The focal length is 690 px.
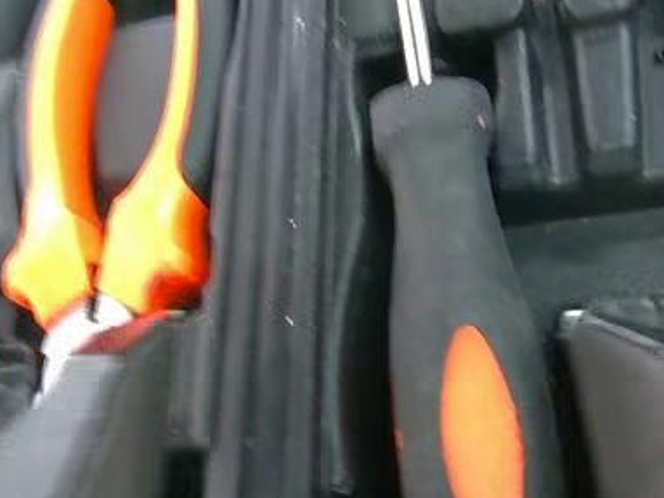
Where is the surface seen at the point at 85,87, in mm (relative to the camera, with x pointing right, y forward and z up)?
(-57, 160, 37)

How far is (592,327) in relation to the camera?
0.275ft

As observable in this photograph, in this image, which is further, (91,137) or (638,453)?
(91,137)

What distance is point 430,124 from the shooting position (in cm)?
12.1

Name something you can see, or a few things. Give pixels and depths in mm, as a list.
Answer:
- orange-and-black screwdriver (468,405): 98 mm

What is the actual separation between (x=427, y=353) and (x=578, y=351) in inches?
0.92

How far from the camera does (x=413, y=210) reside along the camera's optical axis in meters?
0.115

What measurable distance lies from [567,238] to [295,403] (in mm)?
57

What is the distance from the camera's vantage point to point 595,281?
11.9cm

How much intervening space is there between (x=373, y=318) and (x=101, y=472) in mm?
64

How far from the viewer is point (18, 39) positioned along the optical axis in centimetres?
17.2

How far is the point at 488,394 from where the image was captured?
0.322 feet

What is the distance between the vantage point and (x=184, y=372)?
116mm

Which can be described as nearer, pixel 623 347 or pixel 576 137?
pixel 623 347

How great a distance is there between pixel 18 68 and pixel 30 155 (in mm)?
29

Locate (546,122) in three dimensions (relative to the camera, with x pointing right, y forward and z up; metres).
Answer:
(0.038, 0.125, 0.022)

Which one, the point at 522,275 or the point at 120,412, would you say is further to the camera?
the point at 522,275

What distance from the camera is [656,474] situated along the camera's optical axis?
0.222 ft
